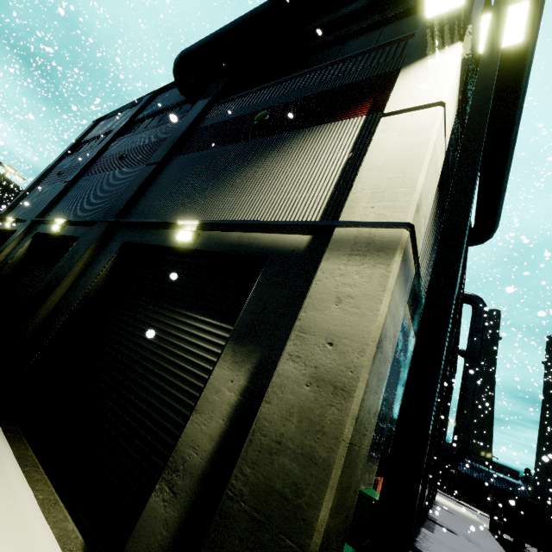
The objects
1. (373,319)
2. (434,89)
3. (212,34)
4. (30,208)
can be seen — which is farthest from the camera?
(30,208)

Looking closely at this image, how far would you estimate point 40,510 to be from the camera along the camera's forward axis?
151 inches

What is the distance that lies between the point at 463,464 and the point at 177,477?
86281 mm

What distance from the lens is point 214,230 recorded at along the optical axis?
5.65 metres

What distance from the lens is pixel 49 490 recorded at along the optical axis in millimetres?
4285

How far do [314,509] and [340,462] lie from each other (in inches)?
16.1

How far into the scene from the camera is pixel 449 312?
1922 millimetres

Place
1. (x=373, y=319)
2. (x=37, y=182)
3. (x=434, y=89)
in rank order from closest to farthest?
(x=373, y=319) → (x=434, y=89) → (x=37, y=182)

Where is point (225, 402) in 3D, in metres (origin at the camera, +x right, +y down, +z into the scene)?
(-0.63, 1.58, 3.45)

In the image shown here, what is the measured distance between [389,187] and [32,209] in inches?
745

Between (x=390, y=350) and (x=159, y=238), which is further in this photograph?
(x=159, y=238)

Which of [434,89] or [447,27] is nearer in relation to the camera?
[434,89]

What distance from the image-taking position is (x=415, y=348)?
1.90 metres

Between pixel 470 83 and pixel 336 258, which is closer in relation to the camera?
pixel 336 258

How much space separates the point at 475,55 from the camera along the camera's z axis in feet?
29.5

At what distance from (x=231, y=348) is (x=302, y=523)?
2.05 meters

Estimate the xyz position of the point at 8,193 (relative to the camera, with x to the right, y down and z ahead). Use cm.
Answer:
(-4706, -1447, 4850)

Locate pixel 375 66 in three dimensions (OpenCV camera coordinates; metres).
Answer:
(2.29, -4.80, 6.34)

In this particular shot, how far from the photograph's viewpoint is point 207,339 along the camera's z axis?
4.62 meters

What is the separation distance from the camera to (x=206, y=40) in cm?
1120

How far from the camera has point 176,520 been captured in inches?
116

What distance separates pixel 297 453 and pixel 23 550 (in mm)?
3247

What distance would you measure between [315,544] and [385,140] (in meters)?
5.09
